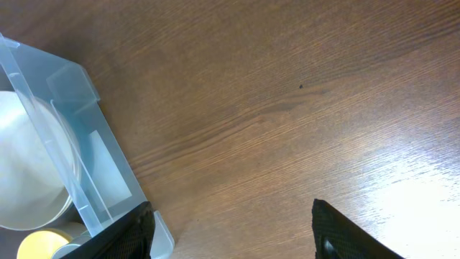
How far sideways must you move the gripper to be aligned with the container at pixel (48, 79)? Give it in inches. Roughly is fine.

It's 9 inches to the left.

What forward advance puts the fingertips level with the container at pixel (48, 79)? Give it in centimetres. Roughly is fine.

I'd say 22 centimetres.

